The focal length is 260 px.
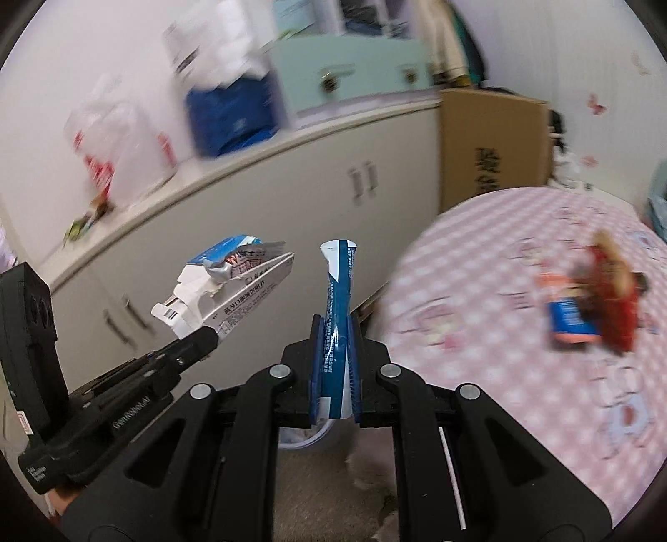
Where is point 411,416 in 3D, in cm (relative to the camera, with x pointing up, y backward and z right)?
(-4.3, -5.7, 2.1)

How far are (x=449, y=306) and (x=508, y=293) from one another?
0.063 metres

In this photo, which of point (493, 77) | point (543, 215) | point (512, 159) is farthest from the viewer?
point (493, 77)

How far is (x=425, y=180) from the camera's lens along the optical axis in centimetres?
102.6

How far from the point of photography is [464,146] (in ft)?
2.958

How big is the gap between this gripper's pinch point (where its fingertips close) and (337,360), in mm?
24

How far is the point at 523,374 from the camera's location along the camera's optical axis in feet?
0.447

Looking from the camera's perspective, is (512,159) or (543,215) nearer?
(543,215)

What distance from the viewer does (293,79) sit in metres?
0.601

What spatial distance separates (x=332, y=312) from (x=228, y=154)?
64.9 centimetres

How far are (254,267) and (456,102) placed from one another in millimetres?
1030

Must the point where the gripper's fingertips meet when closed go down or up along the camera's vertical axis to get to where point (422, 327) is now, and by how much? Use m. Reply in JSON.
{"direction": "down", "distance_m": 0.021}

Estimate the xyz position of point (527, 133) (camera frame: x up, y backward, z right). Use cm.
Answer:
(45.0, -66.1, 69.9)

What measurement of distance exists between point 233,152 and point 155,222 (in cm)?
29.3

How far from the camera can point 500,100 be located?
2.187 ft

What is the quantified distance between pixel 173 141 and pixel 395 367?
3.301 ft

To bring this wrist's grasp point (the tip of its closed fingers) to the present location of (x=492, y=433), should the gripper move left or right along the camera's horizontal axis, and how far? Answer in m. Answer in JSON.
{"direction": "right", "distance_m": 0.044}

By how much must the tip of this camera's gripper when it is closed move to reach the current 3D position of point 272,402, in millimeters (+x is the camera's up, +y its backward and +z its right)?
(-6, 65, -19)

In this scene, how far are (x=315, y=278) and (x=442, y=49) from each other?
115.0 centimetres

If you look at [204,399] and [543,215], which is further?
[543,215]

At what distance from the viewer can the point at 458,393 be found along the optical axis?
6.5 centimetres

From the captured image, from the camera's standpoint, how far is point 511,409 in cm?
12.0

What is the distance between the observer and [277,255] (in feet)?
0.714

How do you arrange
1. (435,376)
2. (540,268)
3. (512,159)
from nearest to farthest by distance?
(435,376), (540,268), (512,159)

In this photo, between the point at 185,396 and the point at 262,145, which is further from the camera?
the point at 262,145

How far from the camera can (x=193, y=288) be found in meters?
0.178

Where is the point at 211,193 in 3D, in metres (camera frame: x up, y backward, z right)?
(0.138, -0.504, -0.268)
